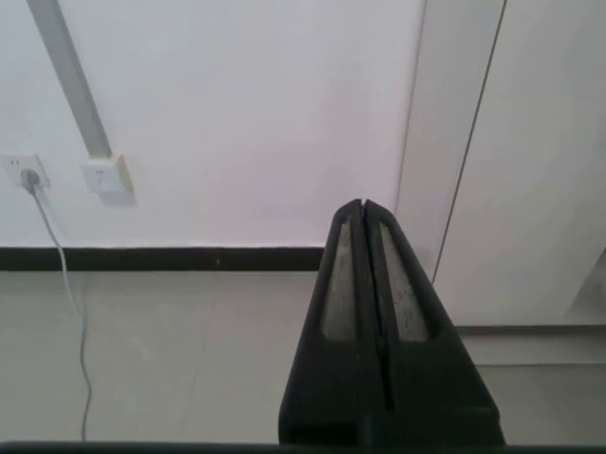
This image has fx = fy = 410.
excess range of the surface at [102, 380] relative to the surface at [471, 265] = 166 millimeters.
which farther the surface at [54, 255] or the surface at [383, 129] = The surface at [54, 255].
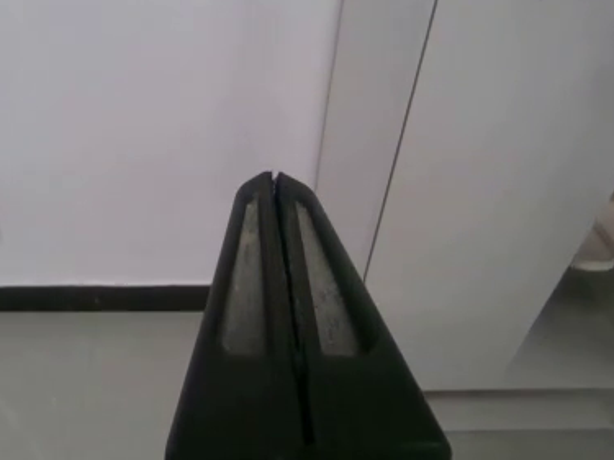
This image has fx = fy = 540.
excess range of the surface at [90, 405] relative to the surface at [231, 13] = 163 millimeters.
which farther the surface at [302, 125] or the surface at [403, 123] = The surface at [302, 125].
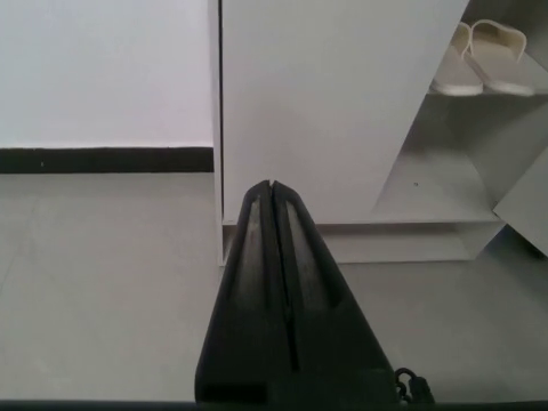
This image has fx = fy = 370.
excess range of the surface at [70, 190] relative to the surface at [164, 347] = 139 millimeters.
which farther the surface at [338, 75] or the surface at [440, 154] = The surface at [440, 154].
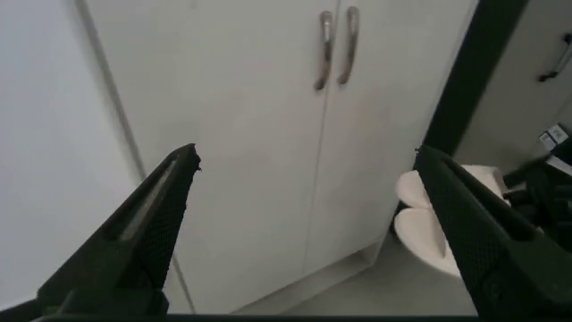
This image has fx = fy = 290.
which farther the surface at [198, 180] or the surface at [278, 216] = The surface at [278, 216].
